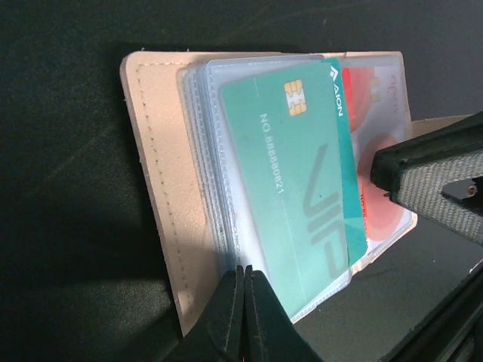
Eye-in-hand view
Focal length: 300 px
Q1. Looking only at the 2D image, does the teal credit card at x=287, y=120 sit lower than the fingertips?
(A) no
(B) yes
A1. A

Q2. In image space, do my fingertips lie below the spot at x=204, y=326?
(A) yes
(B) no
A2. B

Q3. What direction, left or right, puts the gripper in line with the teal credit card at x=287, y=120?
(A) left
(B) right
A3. B

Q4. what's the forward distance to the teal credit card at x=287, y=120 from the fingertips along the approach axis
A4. 2.6 cm.

